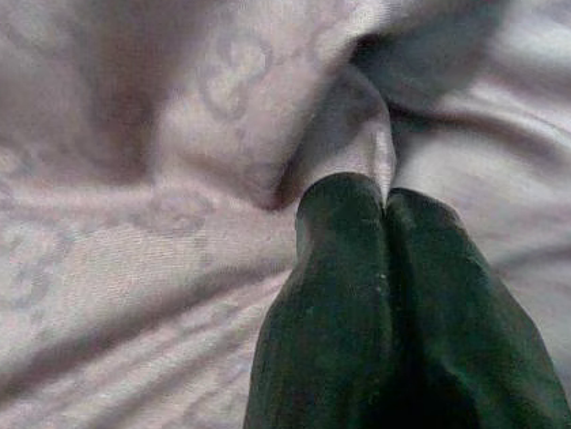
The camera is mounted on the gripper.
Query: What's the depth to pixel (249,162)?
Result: 103 mm.
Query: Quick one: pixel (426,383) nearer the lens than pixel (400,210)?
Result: Yes.
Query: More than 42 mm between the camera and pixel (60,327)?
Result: Yes.
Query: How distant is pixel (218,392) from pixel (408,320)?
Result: 48 mm.
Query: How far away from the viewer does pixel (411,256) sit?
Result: 71 mm.
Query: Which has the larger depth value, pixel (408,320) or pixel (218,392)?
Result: Pixel (218,392).
